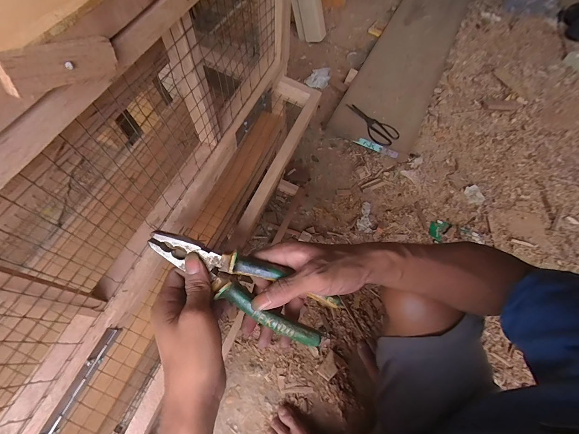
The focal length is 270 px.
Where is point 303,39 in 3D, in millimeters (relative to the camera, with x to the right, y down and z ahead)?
(58, -753, 1152)

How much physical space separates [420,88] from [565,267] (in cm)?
72.1

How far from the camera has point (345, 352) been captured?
26.03 inches

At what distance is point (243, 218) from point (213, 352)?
17.3 cm

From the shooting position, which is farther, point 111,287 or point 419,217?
point 419,217

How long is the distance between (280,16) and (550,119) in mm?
1195

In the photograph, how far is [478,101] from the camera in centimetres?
104.8

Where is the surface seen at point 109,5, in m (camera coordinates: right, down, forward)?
(-0.102, -0.120, 0.153)

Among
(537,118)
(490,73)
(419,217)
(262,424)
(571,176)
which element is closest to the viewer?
(262,424)

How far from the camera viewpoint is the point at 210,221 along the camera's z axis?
1.223 feet

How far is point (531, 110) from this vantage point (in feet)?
3.386

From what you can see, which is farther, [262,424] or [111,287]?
[262,424]

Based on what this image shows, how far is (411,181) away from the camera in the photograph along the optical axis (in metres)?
0.854

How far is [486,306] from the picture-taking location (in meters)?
0.310

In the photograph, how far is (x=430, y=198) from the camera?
0.844 m

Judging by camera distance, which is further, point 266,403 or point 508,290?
point 266,403

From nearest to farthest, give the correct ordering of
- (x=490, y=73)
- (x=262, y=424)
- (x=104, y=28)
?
(x=104, y=28) → (x=262, y=424) → (x=490, y=73)

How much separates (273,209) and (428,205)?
1.552 feet

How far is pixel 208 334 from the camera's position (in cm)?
21.8

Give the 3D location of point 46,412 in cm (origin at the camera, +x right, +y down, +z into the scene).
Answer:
(-20.2, 16.2, 22.5)

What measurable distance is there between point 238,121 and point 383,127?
656mm

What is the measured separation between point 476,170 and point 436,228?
284 millimetres

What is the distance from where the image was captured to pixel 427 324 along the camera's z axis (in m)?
0.343
